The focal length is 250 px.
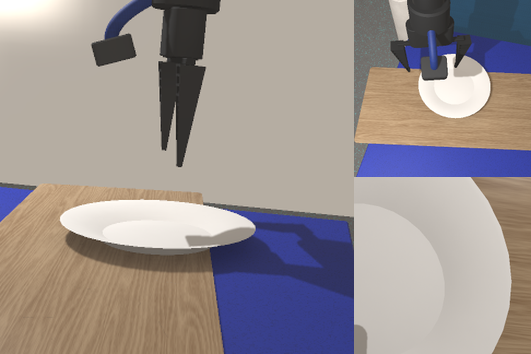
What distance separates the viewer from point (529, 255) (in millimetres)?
160

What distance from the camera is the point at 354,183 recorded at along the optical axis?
146 millimetres

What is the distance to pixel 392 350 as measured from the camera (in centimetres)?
16.9

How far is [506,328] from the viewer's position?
6.68 inches

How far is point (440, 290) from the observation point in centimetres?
16.1

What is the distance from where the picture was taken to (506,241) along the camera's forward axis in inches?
6.27

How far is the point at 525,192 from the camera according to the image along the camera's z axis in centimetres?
15.4
